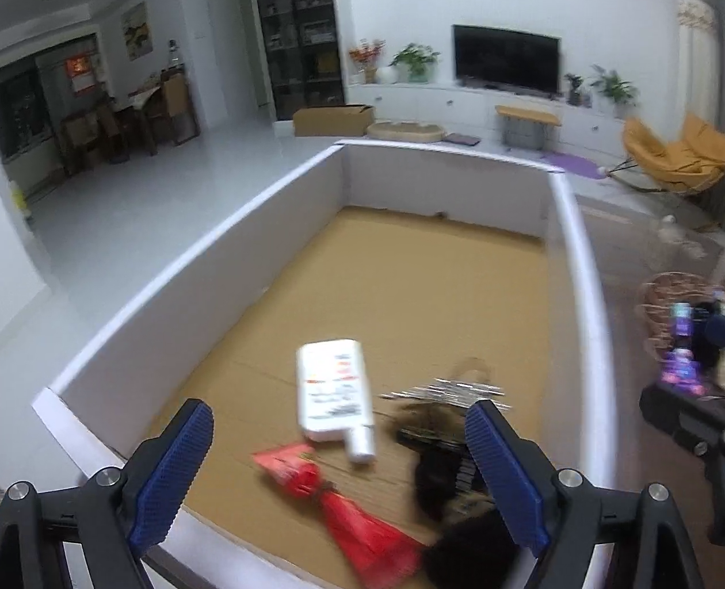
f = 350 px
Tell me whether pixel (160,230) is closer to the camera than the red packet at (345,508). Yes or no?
no

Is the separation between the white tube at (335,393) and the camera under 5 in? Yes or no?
no

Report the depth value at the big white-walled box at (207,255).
11.5 in

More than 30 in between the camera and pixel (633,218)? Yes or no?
no

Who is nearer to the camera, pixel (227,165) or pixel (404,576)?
pixel (404,576)

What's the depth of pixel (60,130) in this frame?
118.9 in

